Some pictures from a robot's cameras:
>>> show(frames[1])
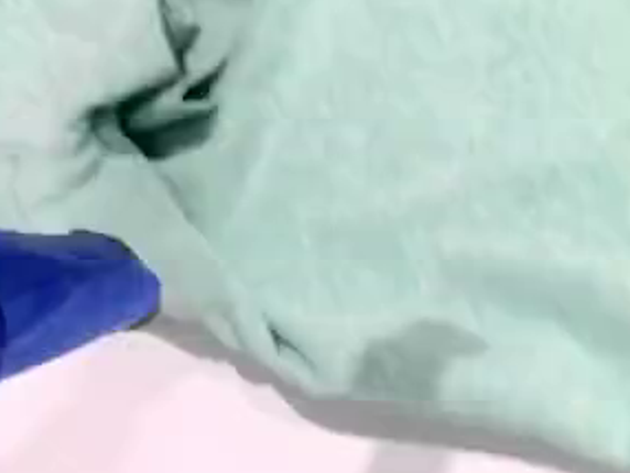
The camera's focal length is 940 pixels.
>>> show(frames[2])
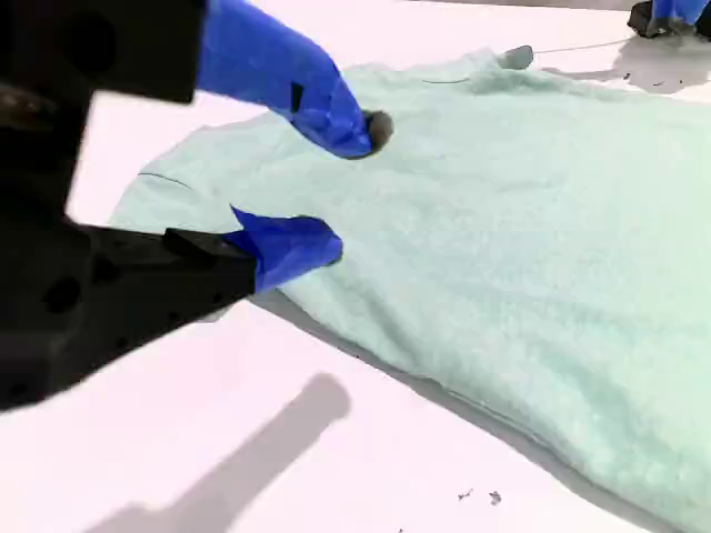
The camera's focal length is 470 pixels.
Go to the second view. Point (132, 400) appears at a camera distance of 14.7 cm.
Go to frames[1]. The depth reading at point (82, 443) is 18.9 cm.
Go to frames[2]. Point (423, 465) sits 12.7 cm from the camera.
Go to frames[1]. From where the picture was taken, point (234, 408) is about 17.6 cm away.
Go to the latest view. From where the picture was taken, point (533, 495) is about 12.0 cm away.
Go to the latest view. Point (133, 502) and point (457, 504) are 8.1 cm apart.
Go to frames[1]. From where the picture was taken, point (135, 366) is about 19.0 cm away.
